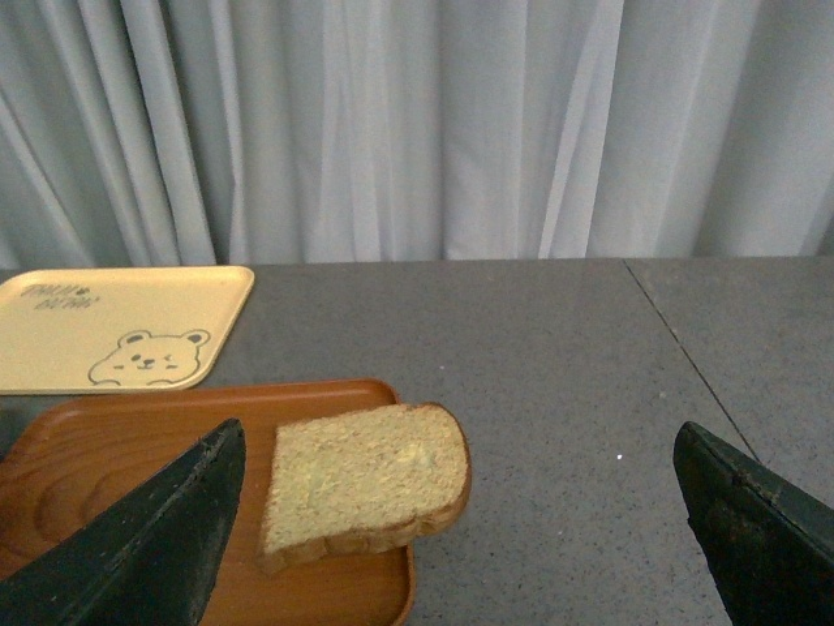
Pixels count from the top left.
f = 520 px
After going 50 centimetres forward, am I still short of the plate at column 91, row 449?
Answer: no
Gripper needs to go left or right to reach the plate at column 91, row 449?
Answer: left
gripper cam: up or down to line up with the plate at column 91, row 449?
Answer: down
